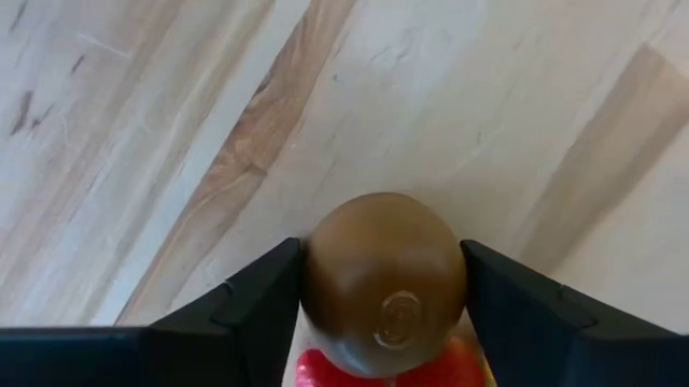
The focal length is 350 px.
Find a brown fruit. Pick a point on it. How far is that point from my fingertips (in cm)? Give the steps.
Where the fingertips would meet: at (379, 256), depth ≈ 11.0 cm
Brown fruit: at (383, 281), depth ≈ 8.4 cm
Ahead = object depth - fingertip depth = 8.4 - 11.0 = -2.6 cm
Right of the fingertips ≈ -0.1 cm
Down from the fingertips ≈ 0.1 cm
Distance = sqrt(ahead^2 + right^2 + down^2) = sqrt((-2.6)^2 + (-0.1)^2 + 0.1^2) = 2.6 cm
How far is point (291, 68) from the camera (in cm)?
10.1
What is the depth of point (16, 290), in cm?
10.0
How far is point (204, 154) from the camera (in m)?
0.101
